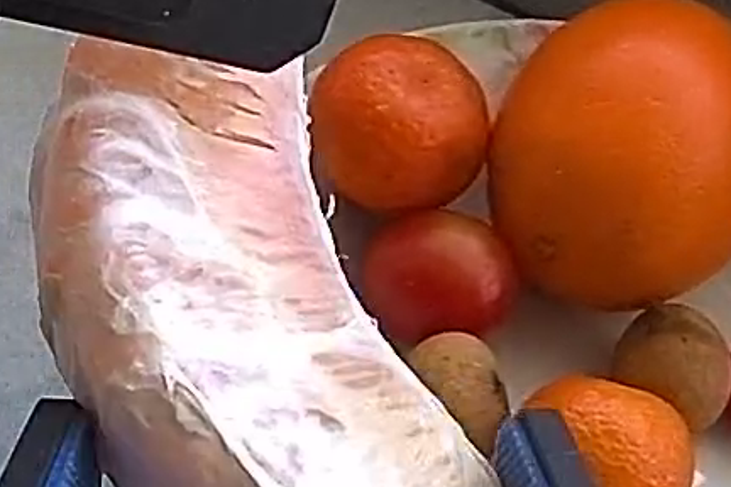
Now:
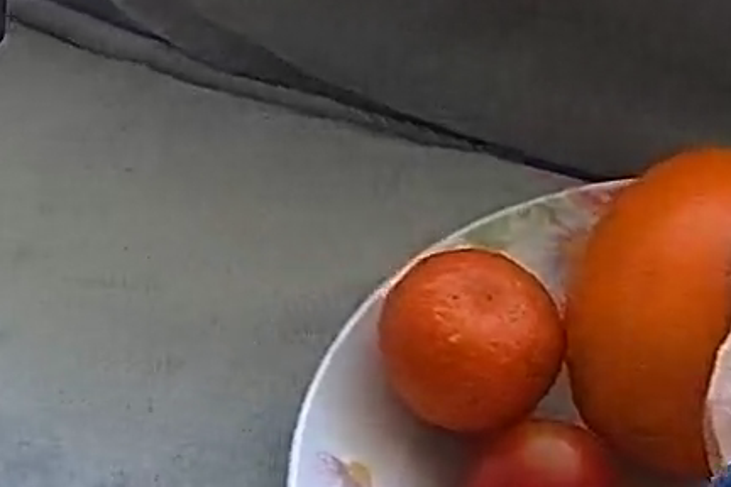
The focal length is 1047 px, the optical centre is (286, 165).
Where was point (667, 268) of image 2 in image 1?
[603, 91]
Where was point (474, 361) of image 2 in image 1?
[397, 135]
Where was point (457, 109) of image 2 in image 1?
out of view
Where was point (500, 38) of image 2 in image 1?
out of view
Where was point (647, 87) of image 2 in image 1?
out of view
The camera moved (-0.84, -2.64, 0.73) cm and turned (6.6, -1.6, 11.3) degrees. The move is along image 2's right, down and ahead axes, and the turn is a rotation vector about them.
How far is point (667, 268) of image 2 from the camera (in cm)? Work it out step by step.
In image 1: (603, 91)
Lens distortion: too large to triangulate
Depth ≈ 20.5 cm
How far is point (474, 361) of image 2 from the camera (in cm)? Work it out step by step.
In image 1: (397, 135)
Lens distortion: small
With the camera's turn undone = (397, 135) rotated by (-6.6, 1.6, -11.3) degrees = (431, 231)
Parallax in y = 231 - 361 = -130 px
Pixels from centre = 231 - 165 = 66 px
Depth = (focal length · move down - pixels from centre · move ahead) / parallax = (1047 · (-2.64) - 66 · 0.73) / (-130) = (-2764.08 - 48.18) / (-130) = -2812.26 / (-130) = 21.6 cm
